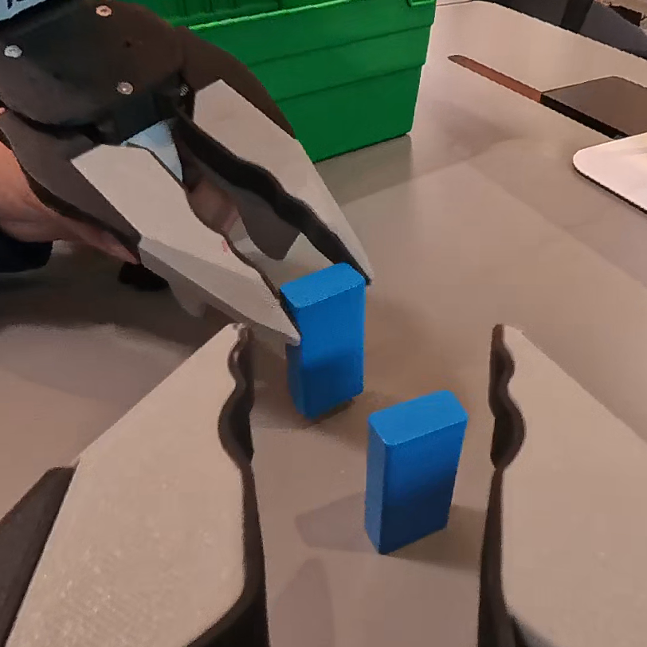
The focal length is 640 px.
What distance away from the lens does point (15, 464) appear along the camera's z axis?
0.864ft

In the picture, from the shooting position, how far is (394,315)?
33.4cm

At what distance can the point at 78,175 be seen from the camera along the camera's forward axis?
242 mm

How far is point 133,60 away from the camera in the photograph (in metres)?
0.27

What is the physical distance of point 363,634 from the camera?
0.20m

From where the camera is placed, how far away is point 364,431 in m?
0.27

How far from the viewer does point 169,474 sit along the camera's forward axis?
91 millimetres

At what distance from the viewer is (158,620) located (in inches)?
2.71
